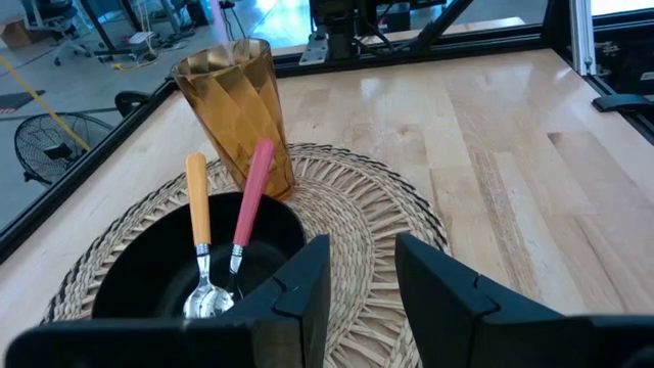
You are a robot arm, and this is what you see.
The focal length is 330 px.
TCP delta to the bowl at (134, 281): Left: 17.1 centimetres, down: 10.9 centimetres, forward: 13.0 centimetres
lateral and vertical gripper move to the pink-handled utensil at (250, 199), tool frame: Left: 7.8 centimetres, down: 5.1 centimetres
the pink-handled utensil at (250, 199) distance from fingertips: 19.1 centimetres
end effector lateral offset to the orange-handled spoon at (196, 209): Left: 12.6 centimetres
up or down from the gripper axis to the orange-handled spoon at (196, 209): Down
